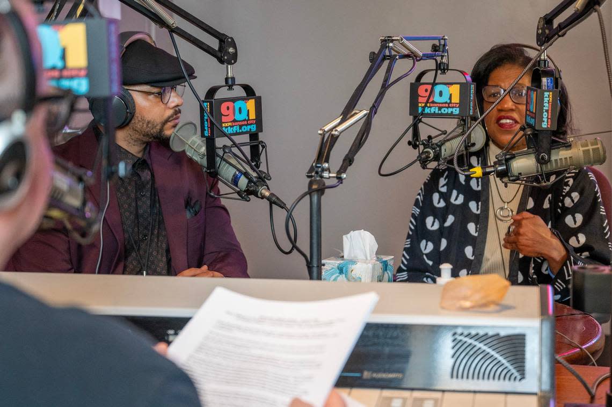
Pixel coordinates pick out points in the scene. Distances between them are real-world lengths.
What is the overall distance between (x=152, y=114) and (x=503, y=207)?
1.17 metres

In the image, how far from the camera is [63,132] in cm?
172

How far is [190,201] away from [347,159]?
40.1 inches

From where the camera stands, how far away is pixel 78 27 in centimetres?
73

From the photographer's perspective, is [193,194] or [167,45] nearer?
[193,194]

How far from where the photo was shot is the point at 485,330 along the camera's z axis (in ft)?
2.65

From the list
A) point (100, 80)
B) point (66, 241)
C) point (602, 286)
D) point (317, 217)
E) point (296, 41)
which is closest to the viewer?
point (100, 80)

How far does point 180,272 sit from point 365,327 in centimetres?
117

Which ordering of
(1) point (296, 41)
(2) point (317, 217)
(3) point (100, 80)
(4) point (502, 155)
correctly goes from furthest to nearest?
(1) point (296, 41), (4) point (502, 155), (2) point (317, 217), (3) point (100, 80)

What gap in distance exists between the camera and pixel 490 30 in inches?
116

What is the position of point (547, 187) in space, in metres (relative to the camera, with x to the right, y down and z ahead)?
(0.77, -0.05, 2.11)

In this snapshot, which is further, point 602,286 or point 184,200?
point 184,200

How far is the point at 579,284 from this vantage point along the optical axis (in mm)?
899

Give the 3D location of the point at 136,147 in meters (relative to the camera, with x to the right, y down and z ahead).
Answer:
(-0.53, -0.18, 2.08)

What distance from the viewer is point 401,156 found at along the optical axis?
314cm

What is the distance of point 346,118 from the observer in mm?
1165

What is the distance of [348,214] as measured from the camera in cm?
326

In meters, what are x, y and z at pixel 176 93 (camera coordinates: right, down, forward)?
(-0.40, -0.34, 2.07)

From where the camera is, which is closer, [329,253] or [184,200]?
[184,200]

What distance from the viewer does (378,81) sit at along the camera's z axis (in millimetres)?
3162

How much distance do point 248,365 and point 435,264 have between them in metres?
1.56

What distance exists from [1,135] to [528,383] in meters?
0.65

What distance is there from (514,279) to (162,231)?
3.64ft
